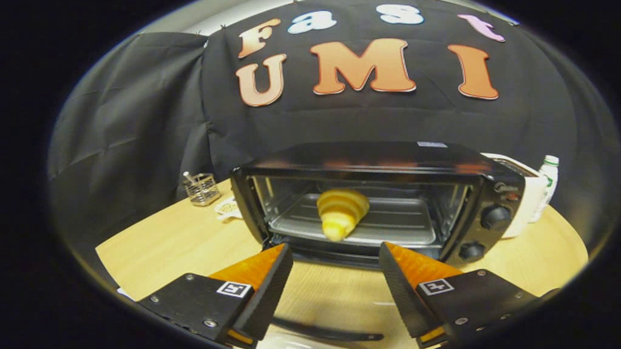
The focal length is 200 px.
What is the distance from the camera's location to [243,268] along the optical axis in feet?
0.351

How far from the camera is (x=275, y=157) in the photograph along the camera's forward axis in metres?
0.305

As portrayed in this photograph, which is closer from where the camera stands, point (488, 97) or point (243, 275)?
point (243, 275)

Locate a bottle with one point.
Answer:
(548,185)

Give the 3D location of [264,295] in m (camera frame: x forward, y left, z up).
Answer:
(0.082, 0.026, -0.071)

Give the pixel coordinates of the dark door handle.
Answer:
[330, 332]

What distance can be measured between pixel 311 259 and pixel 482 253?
247mm

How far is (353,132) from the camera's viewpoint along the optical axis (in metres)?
0.736

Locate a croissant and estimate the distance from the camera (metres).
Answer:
(340,212), 0.255 metres

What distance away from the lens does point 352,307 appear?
0.204 metres

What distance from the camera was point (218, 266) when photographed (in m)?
0.299

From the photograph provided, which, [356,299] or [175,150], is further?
[175,150]

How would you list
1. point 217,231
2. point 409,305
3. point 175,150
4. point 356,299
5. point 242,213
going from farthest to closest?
point 175,150 > point 217,231 > point 242,213 > point 356,299 > point 409,305

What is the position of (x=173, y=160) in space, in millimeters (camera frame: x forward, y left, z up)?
(915, 768, 94)

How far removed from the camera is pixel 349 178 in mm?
202

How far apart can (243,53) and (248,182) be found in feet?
3.029

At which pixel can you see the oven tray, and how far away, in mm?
[390,222], 274 mm

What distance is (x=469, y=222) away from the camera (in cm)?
15.8

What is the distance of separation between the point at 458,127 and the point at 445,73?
0.232 metres

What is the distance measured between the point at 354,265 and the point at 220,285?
0.737 ft

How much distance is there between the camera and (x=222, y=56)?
823 millimetres

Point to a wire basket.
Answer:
(201,188)

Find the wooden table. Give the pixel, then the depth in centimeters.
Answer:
[172,243], 36.2 centimeters
